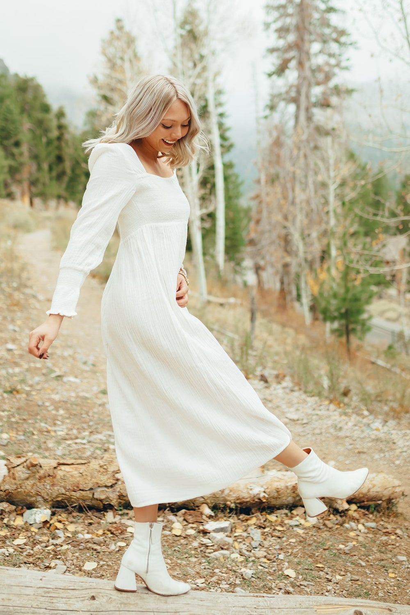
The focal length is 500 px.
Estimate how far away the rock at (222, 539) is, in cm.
279.1
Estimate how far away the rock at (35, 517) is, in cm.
277.0
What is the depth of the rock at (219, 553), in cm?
267.4
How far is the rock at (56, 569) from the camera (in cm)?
236.5
